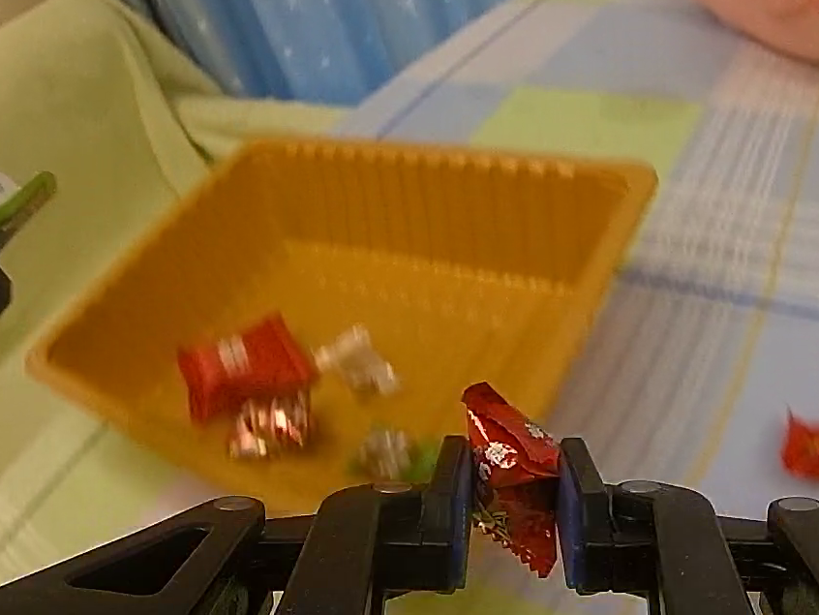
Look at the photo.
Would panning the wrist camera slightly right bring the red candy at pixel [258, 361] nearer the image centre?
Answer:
No.
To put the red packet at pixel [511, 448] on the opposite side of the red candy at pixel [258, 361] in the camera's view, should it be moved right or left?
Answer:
Left.
